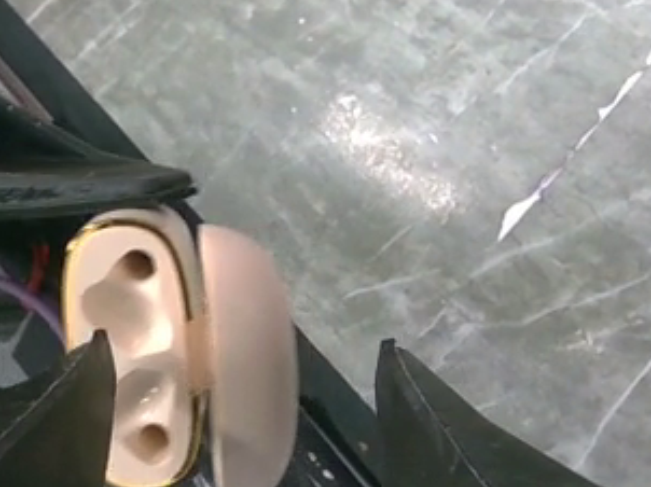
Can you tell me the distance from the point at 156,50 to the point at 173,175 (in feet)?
1.123

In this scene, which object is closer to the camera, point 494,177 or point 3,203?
point 3,203

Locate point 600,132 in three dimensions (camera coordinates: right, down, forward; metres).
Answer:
(0.111, -0.045, 0.352)

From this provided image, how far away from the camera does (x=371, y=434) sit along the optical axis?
1.351 ft

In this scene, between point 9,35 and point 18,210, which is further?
point 9,35

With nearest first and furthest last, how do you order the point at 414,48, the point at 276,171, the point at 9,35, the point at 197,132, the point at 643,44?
the point at 643,44
the point at 414,48
the point at 276,171
the point at 197,132
the point at 9,35

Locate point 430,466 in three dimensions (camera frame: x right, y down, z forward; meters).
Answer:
(0.012, 0.025, 0.097)

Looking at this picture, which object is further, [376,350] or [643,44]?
[376,350]

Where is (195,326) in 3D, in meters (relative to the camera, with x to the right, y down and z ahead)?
(-0.023, 0.015, 0.150)

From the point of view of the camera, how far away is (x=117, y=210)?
154 mm

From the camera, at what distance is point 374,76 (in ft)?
1.336

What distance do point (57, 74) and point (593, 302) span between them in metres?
0.354

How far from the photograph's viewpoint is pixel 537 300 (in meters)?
0.365

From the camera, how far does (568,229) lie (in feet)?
1.177

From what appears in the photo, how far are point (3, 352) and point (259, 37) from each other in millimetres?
274

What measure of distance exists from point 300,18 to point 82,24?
16.2 cm

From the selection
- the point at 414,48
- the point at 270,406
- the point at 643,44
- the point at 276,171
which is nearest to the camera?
the point at 270,406

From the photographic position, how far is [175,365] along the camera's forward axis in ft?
0.495

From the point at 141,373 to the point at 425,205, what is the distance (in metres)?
0.257

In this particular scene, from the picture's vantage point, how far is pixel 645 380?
34.3 centimetres

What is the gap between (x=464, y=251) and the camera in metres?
0.383

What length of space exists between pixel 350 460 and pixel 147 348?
0.931ft

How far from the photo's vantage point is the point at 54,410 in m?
0.107
